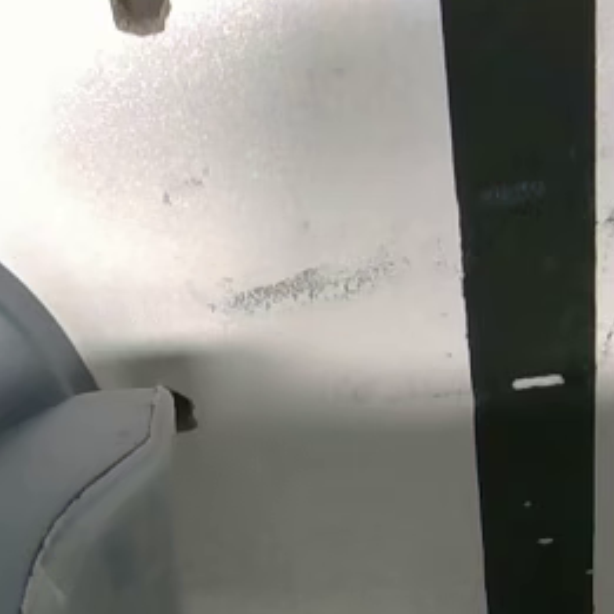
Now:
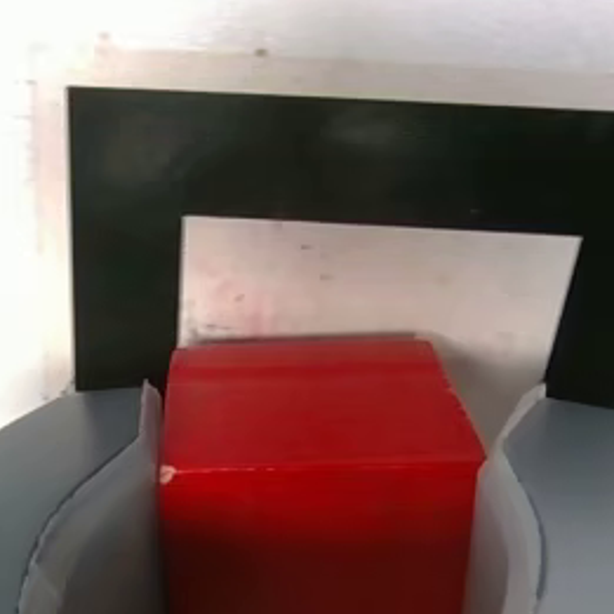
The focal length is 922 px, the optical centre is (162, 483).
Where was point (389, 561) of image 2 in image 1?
out of view
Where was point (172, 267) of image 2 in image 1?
out of view
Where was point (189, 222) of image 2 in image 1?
out of view
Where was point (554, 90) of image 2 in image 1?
out of view
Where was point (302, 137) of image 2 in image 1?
out of view
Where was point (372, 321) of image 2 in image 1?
out of view
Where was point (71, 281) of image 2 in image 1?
out of view
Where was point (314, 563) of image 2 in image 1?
out of view
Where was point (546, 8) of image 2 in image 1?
out of view
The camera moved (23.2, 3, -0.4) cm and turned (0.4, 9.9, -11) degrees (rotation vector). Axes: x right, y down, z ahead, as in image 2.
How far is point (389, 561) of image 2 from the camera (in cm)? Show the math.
In image 1: out of view, so can't triangulate
Depth ≈ 11.3 cm
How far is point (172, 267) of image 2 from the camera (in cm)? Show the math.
In image 1: out of view, so can't triangulate
Depth ≈ 14.8 cm
